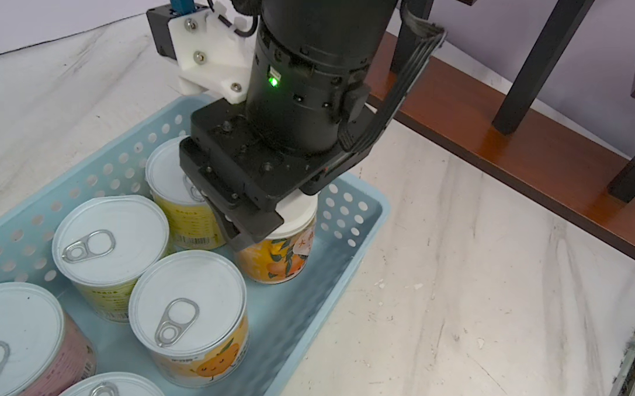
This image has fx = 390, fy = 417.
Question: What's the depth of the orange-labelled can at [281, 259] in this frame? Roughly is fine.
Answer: About 31 centimetres.

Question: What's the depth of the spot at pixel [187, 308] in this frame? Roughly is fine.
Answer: About 27 centimetres.

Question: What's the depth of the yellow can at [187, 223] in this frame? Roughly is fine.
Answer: About 34 centimetres.

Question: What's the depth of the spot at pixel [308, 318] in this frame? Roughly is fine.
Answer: About 33 centimetres.

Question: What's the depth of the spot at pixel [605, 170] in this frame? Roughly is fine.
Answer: About 49 centimetres.

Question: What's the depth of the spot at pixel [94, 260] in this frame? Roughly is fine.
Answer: About 29 centimetres.

